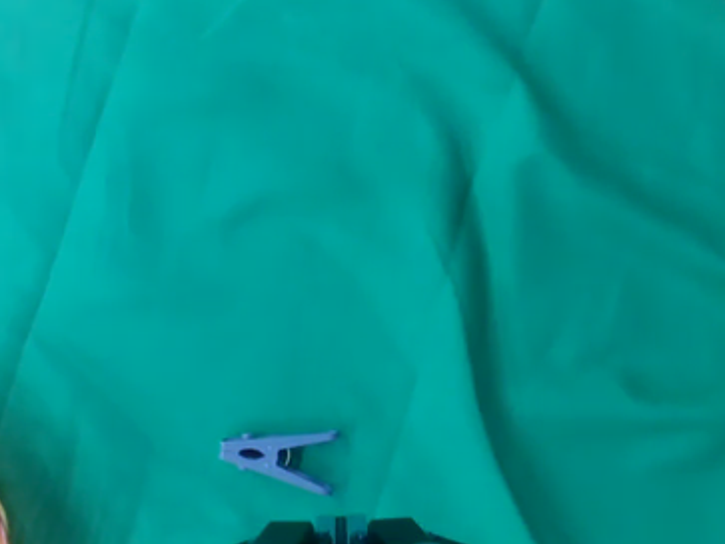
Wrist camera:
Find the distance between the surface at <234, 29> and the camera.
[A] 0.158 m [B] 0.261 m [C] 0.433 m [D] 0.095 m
C
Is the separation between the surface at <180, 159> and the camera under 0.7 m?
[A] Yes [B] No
A
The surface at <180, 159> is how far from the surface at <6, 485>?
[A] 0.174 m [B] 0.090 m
A
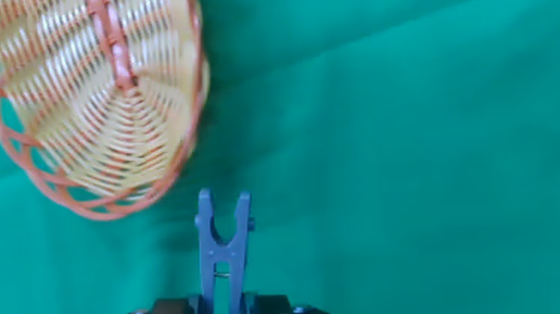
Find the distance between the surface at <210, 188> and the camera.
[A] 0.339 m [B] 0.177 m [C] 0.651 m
A
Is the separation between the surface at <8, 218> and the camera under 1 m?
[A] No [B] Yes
B
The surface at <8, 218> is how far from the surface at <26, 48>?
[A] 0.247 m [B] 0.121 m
B
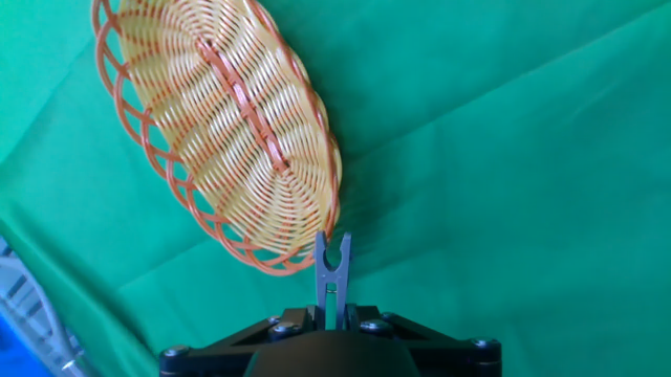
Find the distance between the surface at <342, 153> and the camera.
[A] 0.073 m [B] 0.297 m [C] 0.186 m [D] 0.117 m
B
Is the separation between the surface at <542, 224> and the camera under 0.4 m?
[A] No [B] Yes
B
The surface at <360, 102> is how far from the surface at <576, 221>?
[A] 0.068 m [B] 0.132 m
B
